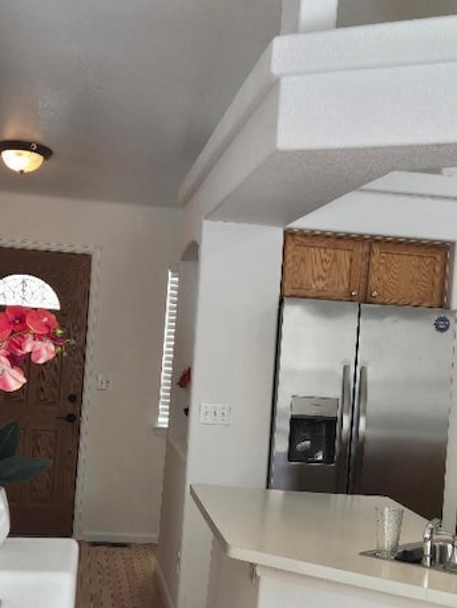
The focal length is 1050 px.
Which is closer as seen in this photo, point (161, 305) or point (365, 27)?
point (365, 27)

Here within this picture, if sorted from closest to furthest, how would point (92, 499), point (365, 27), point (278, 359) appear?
point (365, 27) < point (278, 359) < point (92, 499)

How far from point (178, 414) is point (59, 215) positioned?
2011 mm

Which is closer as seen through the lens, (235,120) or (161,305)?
(235,120)

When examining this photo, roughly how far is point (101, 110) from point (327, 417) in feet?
6.28

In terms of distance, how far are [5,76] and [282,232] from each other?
4.96 ft

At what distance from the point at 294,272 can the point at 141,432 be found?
286 cm

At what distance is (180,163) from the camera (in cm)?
647

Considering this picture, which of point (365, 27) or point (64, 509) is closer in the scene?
point (365, 27)

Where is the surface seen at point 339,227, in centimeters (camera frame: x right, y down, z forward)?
(56, -39, 537)

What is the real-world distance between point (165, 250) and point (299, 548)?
5.02m

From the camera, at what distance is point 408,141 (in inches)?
115

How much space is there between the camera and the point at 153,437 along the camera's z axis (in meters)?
7.88

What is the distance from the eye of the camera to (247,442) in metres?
5.36

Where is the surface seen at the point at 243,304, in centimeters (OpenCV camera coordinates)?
(8, 0, 536)

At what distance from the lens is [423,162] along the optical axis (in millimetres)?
3176

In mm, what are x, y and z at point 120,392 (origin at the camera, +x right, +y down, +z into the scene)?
(-802, 658, 7856)

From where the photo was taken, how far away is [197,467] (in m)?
5.34

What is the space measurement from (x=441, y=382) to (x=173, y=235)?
3248mm

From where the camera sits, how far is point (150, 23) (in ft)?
13.8

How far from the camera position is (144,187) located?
286 inches

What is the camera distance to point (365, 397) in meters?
5.10

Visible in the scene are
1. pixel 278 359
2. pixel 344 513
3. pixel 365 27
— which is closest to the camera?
pixel 365 27
